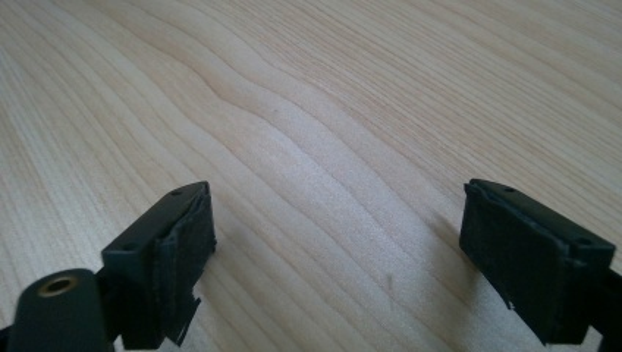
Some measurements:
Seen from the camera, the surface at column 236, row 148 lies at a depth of 12.1 cm.
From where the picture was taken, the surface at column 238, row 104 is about 13.1 cm away.
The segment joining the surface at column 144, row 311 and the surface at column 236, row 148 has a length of 7.1 cm.
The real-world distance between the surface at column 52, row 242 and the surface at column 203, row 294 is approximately 5.4 cm.
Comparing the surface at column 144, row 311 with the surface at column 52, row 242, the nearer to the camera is the surface at column 144, row 311.
